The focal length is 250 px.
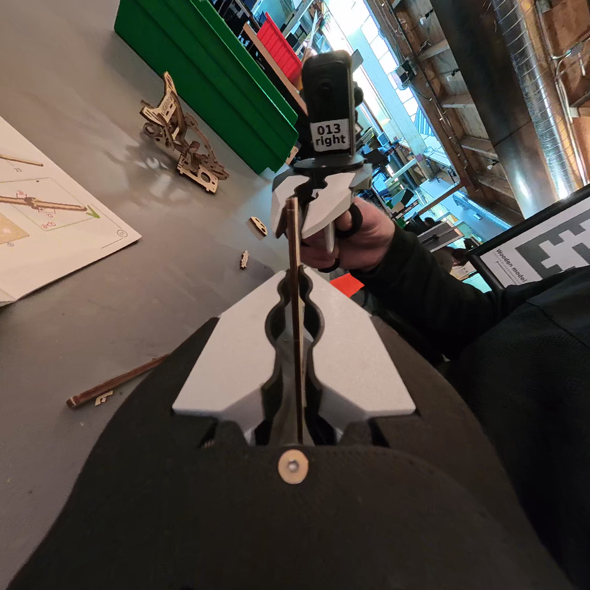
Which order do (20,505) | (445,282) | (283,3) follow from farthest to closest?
(283,3)
(445,282)
(20,505)

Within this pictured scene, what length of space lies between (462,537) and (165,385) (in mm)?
72

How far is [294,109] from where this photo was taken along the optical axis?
1.543 m

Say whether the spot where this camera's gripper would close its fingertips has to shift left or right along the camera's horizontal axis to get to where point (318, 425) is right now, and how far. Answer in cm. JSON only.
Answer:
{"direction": "right", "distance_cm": 2.1}

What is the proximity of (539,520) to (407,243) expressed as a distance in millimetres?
271

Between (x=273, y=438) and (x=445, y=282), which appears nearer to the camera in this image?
(x=273, y=438)

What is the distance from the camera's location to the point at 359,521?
1.66 inches

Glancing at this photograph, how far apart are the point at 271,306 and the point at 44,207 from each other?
0.533 feet

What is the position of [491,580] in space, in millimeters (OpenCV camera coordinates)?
(29, 42, 37)

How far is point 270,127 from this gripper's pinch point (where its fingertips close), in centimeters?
36.9

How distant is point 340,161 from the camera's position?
0.247 meters

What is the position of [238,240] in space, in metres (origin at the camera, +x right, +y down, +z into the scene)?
(-0.068, -0.067, 0.300)

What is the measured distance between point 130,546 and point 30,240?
0.552 ft

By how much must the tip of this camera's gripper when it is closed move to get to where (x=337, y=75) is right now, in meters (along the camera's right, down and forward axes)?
(0.037, -0.175, 0.063)

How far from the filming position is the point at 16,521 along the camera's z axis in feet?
0.292

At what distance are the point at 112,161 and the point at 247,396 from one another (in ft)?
0.829

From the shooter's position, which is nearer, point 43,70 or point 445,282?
point 43,70

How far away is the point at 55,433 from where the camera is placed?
4.22 inches

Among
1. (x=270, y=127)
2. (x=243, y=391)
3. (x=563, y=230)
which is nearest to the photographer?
(x=243, y=391)

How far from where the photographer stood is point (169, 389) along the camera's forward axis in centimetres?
6.8

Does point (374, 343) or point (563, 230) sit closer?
point (374, 343)

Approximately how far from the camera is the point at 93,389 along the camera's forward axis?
0.119 meters

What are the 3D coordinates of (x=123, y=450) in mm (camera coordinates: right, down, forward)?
(-38, 35, 55)

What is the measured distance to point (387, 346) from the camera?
8.2 cm

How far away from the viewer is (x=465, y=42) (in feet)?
10.058

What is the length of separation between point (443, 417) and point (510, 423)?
0.206 metres

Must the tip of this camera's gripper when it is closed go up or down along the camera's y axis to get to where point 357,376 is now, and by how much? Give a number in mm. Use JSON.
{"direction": "down", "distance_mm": 39}
